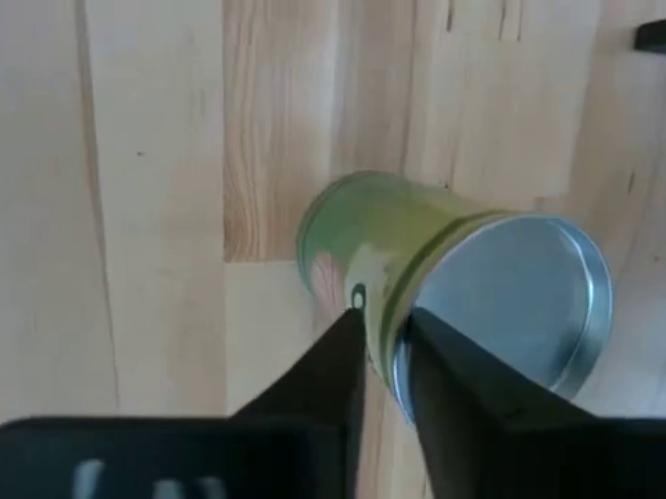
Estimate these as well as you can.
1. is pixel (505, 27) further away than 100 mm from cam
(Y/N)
Y
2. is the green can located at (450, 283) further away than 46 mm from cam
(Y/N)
Y
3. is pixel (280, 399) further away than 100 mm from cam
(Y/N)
N
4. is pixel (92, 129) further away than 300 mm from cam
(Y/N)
N
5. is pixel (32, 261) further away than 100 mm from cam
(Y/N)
Y
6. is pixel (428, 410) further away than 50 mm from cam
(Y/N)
Y
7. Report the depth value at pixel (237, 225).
About 172 mm
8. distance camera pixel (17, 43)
About 136 mm
